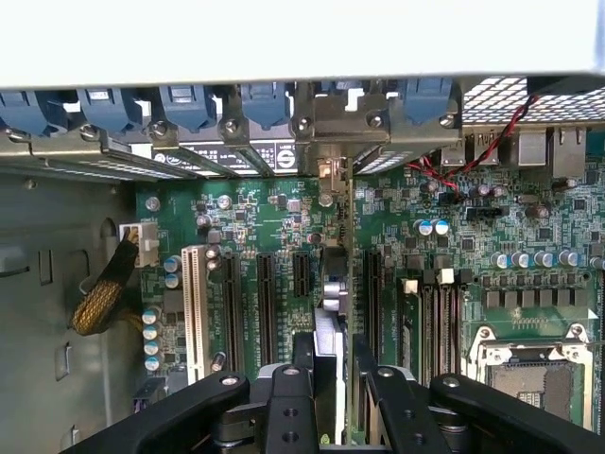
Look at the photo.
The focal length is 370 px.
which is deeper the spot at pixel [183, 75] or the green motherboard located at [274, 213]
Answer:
The green motherboard located at [274, 213] lies farther out.
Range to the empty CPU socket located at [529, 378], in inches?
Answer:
Roughly 9 inches from the viewpoint.
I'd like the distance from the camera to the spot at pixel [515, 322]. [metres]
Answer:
The spot at pixel [515, 322] sits about 0.22 metres away.
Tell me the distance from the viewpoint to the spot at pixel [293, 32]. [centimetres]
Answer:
It's about 6 centimetres away.
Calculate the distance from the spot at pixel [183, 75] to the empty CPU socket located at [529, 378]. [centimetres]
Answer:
approx 25 centimetres
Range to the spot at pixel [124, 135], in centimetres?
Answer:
It's about 10 centimetres away.
